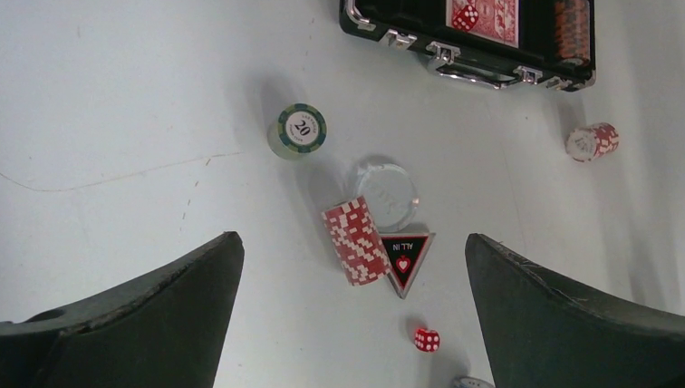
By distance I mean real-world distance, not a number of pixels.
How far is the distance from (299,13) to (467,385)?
374mm

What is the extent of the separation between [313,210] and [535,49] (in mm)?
302

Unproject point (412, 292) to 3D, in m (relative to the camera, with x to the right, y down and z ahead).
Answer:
(0.068, 0.094, 0.371)

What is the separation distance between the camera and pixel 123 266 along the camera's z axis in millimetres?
289

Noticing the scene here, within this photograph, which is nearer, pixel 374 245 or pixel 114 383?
pixel 114 383

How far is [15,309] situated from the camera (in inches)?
10.46

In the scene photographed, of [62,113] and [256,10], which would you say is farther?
[256,10]

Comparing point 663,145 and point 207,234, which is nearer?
point 207,234

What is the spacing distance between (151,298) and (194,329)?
0.081 ft

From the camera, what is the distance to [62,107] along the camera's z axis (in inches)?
11.08

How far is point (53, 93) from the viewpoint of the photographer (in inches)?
11.02

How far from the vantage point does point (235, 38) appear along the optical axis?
0.326 metres

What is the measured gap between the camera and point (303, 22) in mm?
348

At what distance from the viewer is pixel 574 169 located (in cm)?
45.8

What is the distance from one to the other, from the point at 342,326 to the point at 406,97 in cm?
22.4

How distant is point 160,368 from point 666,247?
0.645 metres

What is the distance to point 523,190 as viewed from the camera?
1.400ft

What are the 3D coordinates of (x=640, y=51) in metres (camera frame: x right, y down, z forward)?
(0.409, -0.196, 0.515)

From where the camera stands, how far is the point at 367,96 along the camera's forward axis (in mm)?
366

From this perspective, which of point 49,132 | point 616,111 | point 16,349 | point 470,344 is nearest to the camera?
point 16,349

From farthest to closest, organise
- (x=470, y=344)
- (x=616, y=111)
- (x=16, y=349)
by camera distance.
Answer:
1. (x=616, y=111)
2. (x=470, y=344)
3. (x=16, y=349)

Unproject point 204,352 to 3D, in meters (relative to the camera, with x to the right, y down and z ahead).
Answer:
(-0.040, 0.046, 0.114)

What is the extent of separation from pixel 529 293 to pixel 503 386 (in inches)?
1.45
